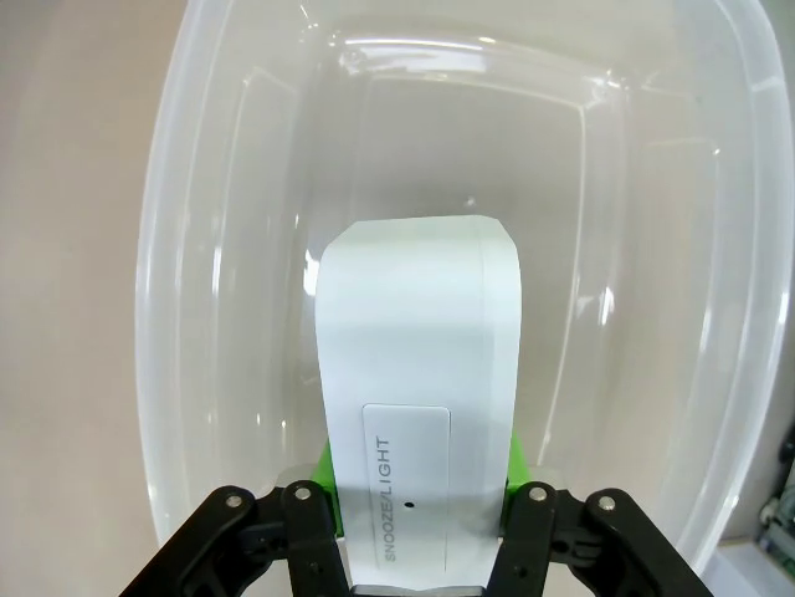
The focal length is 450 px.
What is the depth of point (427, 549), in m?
0.112
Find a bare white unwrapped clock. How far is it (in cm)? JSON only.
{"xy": [416, 374], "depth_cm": 9.4}
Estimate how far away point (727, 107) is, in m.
0.171
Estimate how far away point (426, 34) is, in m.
0.201
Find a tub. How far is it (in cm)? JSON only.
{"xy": [163, 312], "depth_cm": 12.4}
